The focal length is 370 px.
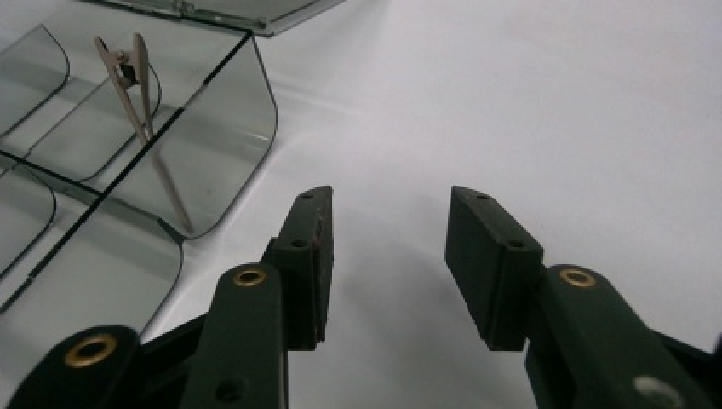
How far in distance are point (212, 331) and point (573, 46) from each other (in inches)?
7.14

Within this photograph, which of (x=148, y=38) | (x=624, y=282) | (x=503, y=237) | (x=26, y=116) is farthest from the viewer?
(x=26, y=116)

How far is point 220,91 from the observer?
0.108 meters

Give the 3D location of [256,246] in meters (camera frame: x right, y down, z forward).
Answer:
(-0.035, 0.014, 0.125)

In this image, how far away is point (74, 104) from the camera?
6.67 inches

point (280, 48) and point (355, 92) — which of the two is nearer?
point (355, 92)

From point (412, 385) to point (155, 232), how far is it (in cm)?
8.2

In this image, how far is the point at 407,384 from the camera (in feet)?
0.326

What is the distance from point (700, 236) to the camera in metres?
0.113

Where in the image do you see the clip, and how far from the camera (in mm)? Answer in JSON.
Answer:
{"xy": [137, 80], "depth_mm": 136}

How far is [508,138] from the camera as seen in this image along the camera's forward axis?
13.9 cm

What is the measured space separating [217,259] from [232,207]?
20 millimetres

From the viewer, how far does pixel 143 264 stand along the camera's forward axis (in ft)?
0.340

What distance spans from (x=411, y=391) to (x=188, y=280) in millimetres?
77

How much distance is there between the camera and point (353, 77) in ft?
0.537

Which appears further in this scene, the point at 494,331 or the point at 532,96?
the point at 532,96

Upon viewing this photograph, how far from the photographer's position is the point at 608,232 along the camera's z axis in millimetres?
116

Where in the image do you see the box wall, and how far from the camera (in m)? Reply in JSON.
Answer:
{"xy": [230, 162], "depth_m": 0.123}

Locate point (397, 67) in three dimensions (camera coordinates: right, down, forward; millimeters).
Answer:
(17, -61, 165)
